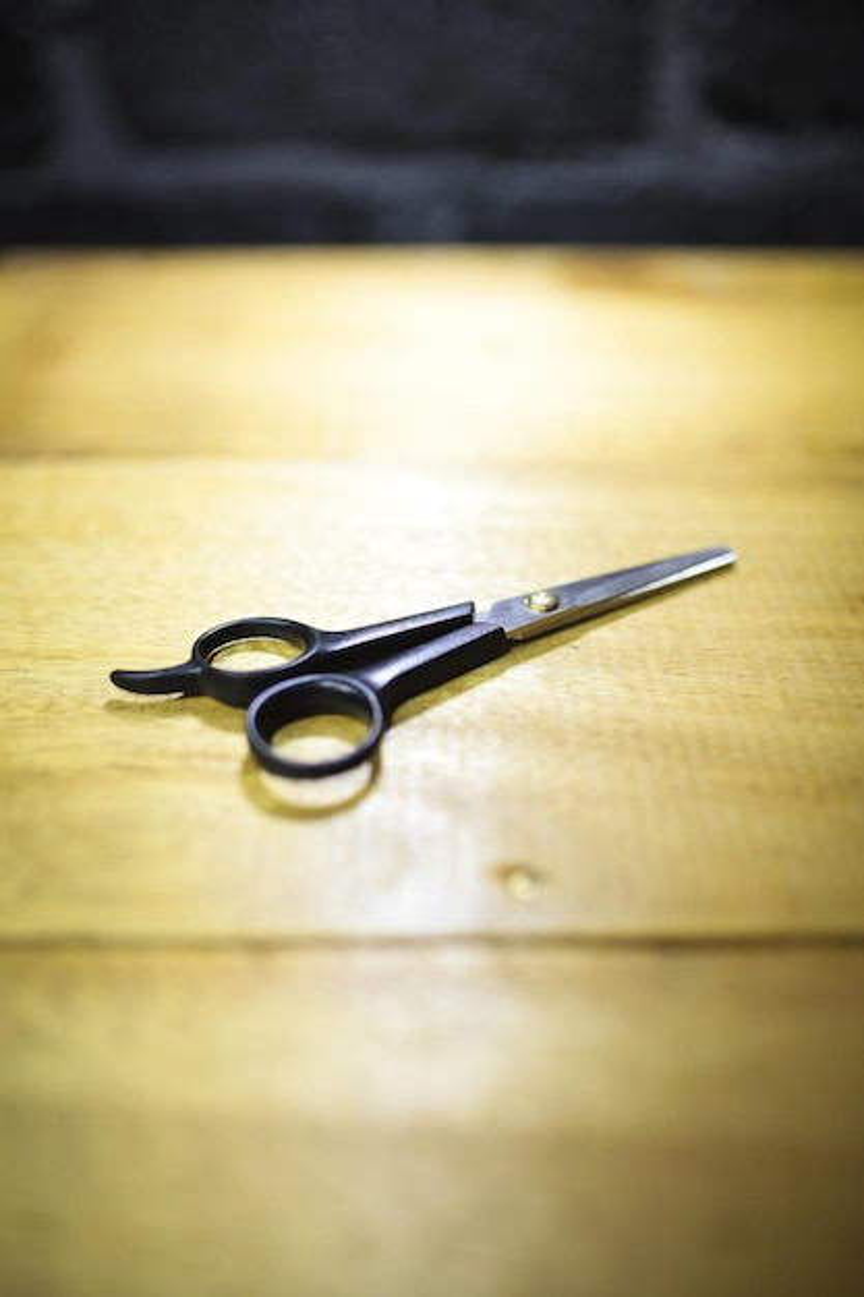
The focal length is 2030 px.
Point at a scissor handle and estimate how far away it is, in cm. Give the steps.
Pixel: (299, 666)
Opposite edges: (117, 682), (473, 616)
Size in pixels = √((473 − 117)² + (682 − 616)²) = 362 px
Physical size ≈ 9.4 cm
Depth = focal length × physical size ÷ size in pixels = 2030 × 9.4 ÷ 362 = 52.7 cm
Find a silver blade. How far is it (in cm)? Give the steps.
Pixel: (599, 593)
Opposite edges: (477, 620), (734, 554)
Size in pixels = √((734 − 477)² + (620 − 554)²) = 265 px
Physical size ≈ 7.2 cm
Depth = focal length × physical size ÷ size in pixels = 2030 × 7.2 ÷ 265 = 55.2 cm
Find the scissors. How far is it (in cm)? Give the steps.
Pixel: (386, 659)
Opposite edges: (119, 684), (734, 560)
Size in pixels = √((734 − 119)² + (684 − 560)²) = 627 px
Physical size ≈ 16.2 cm
Depth = focal length × physical size ÷ size in pixels = 2030 × 16.2 ÷ 627 = 52.4 cm
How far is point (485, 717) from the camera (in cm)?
51.5
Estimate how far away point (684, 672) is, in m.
0.532
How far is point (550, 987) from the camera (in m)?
0.447
